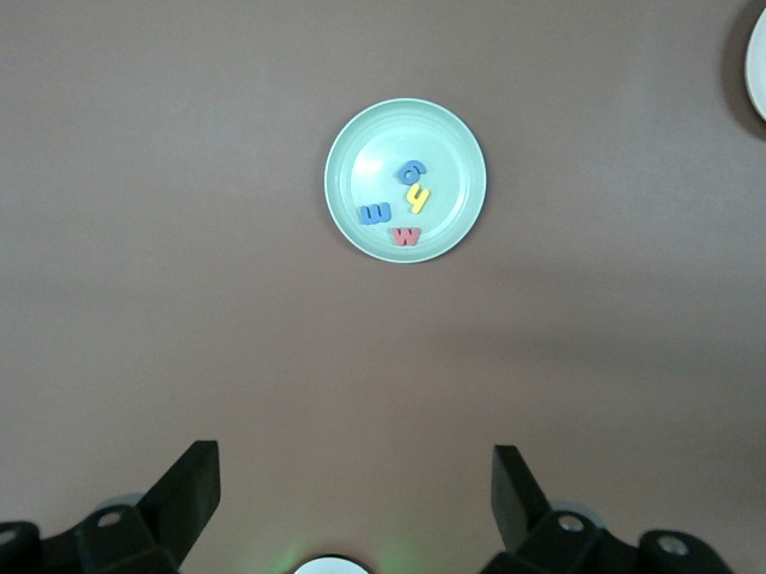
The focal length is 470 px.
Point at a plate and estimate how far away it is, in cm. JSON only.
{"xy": [405, 172], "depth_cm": 58.4}
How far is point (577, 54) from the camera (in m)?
0.557
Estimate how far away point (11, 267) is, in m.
0.643
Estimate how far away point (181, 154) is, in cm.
60.2
